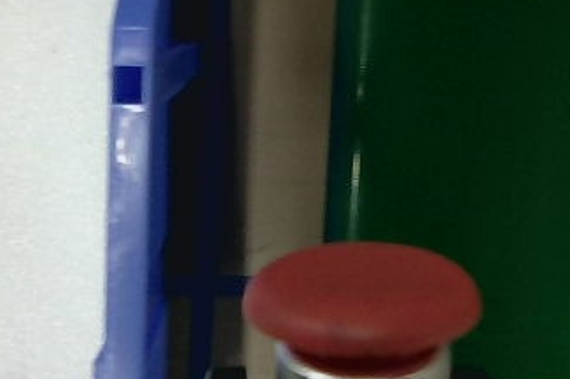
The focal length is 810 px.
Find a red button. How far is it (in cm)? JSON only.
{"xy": [357, 308], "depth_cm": 14.3}
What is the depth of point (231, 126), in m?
0.365
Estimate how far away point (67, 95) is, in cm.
33.0
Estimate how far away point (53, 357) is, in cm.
34.7
